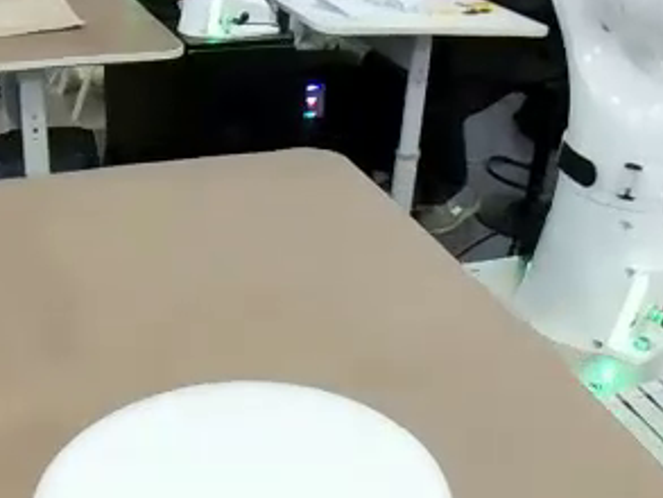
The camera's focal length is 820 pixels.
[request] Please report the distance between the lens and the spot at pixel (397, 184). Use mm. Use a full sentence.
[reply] From the viewpoint of this photo, the spot at pixel (397, 184) is 2079 mm away.
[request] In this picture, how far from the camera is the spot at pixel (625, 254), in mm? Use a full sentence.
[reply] The depth of the spot at pixel (625, 254) is 711 mm.
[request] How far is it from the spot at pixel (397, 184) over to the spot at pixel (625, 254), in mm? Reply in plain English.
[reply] Straight-line distance, the spot at pixel (397, 184) to the spot at pixel (625, 254): 1382 mm.
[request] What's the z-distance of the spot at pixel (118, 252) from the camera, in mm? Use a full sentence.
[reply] In this image, the depth of the spot at pixel (118, 252) is roughly 597 mm.
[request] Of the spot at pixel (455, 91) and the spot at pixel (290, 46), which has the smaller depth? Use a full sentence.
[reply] When the spot at pixel (455, 91) and the spot at pixel (290, 46) are compared by distance to the camera, the closer is the spot at pixel (290, 46).
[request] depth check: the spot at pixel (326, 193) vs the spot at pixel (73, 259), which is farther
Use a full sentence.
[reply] Of the spot at pixel (326, 193) and the spot at pixel (73, 259), the one with the larger depth is the spot at pixel (326, 193).
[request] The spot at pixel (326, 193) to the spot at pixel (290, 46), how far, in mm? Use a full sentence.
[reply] Taking depth into account, the spot at pixel (326, 193) and the spot at pixel (290, 46) are 1079 mm apart.
